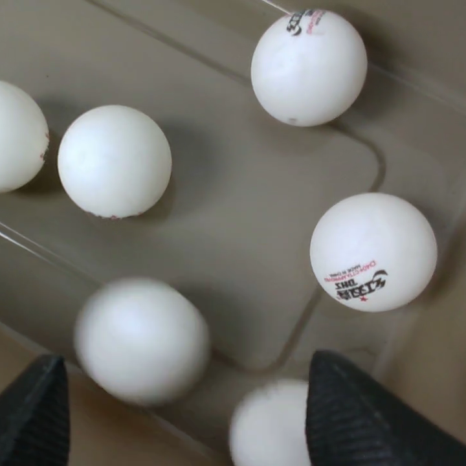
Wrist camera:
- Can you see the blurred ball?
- Yes
